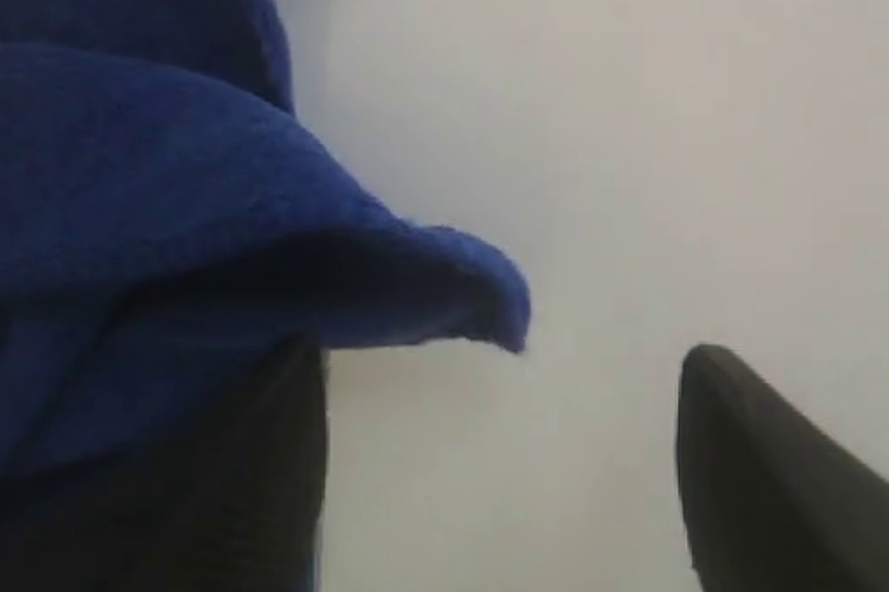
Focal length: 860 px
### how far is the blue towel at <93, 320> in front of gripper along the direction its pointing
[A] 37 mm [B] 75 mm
[A]

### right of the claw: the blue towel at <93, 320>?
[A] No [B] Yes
[A]

